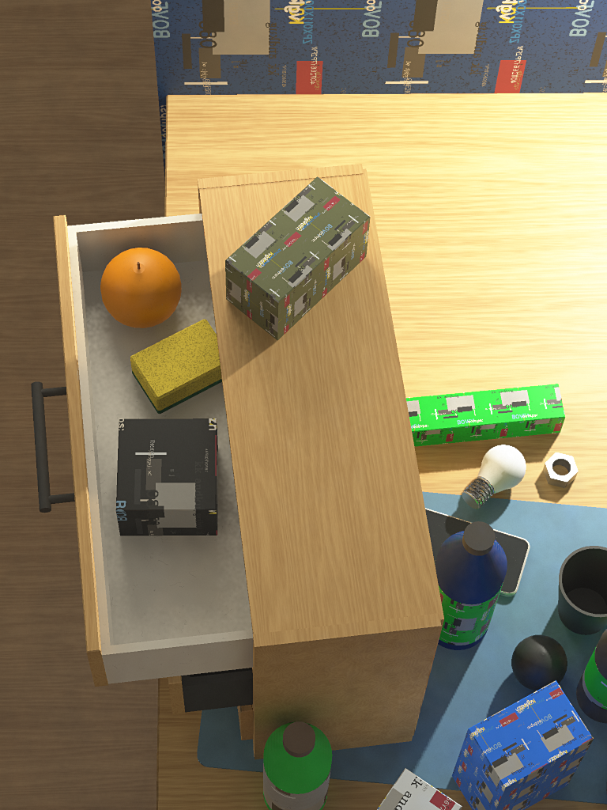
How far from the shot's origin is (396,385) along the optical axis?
1655mm

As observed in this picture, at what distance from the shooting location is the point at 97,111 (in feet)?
10.923

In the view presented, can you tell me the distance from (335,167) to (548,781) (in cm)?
63.1

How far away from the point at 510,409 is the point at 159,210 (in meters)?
1.387

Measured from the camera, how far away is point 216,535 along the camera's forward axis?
5.562 feet

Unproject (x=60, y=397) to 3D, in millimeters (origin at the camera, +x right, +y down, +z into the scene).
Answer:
(-411, -13, 3056)

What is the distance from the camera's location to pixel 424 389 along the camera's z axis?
2038mm

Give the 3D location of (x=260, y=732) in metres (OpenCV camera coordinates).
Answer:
(-0.042, 0.317, 1.753)

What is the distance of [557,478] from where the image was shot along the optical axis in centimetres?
197.2

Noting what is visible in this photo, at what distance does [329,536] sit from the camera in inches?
62.40

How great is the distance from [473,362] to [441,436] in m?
0.114

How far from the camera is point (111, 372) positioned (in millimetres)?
1774

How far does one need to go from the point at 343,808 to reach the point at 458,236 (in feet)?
2.289

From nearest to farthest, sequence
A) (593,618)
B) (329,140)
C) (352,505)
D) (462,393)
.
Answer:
(352,505) < (593,618) < (462,393) < (329,140)

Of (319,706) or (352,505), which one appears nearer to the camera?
(352,505)

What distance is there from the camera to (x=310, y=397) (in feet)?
5.406
